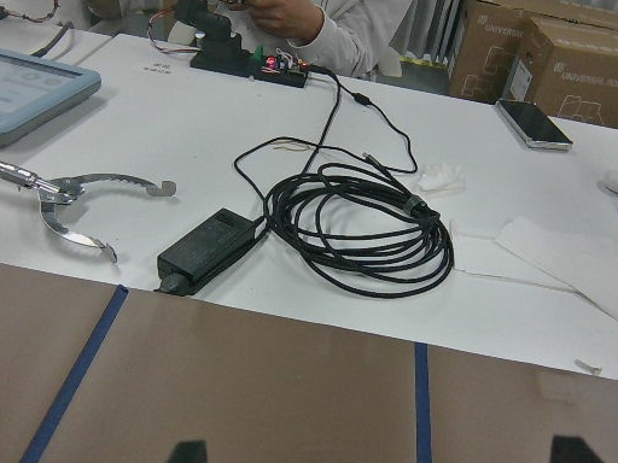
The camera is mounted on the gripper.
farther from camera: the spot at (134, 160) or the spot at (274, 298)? the spot at (134, 160)
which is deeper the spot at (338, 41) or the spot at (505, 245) the spot at (338, 41)
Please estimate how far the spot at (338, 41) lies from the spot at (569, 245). ~73.2 centimetres
